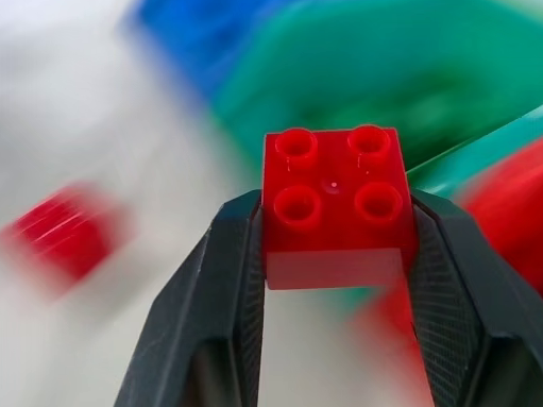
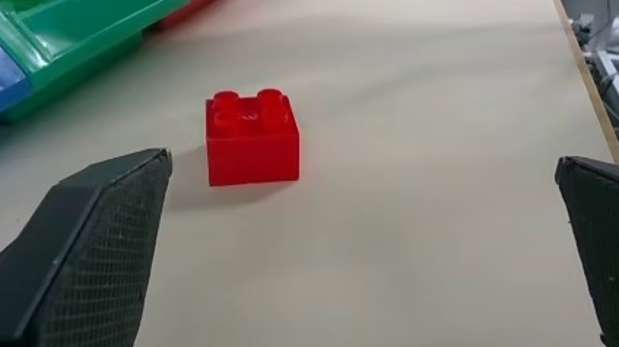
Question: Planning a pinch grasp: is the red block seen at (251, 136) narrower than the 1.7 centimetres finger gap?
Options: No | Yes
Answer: No

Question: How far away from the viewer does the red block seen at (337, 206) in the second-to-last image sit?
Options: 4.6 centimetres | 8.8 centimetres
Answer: 8.8 centimetres

